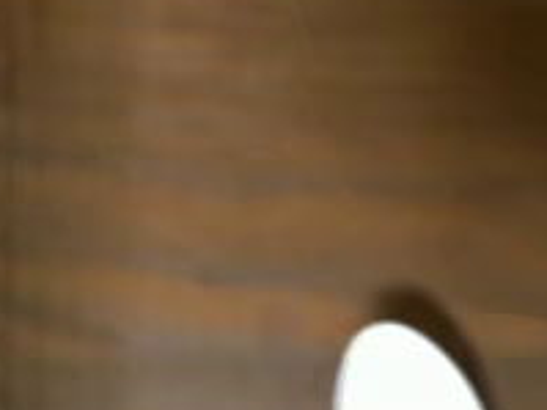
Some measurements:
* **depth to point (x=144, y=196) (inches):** 10.0
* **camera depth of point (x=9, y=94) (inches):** 10.4
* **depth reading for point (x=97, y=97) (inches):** 10.3
